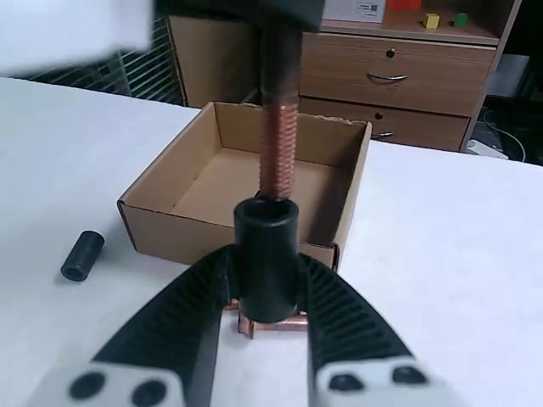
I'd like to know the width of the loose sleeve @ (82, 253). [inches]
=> Something like 0.7 inches.
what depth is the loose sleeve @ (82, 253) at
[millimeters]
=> The loose sleeve @ (82, 253) sits about 275 millimeters away.
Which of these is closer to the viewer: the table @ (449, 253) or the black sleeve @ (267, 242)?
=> The nearer one is the black sleeve.
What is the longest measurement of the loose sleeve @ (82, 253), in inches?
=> close to 1.5 inches
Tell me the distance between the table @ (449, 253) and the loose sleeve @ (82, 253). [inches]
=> Just about 10.8 inches.
